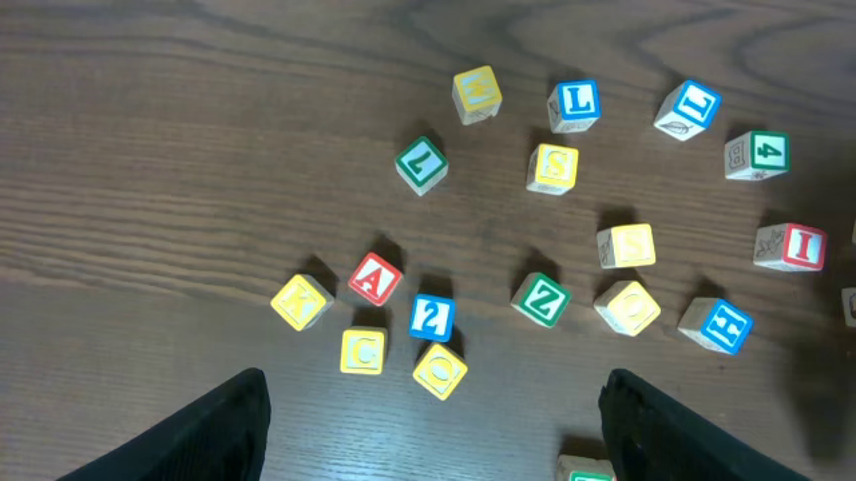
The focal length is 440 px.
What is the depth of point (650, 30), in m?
0.369
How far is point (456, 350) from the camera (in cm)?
34.0
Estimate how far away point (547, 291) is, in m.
0.315
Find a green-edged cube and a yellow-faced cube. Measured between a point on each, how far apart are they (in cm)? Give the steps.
Green-edged cube: at (542, 298), depth ~ 31.4 cm
Yellow-faced cube: at (442, 368), depth ~ 30.9 cm
Offset in the image plane ~ 8.7 cm
Depth offset = 31.4 - 30.9 = 0.5 cm
Distance = sqrt(offset in the image plane**2 + depth offset**2) = sqrt(8.7**2 + 0.5**2) = 8.7 cm
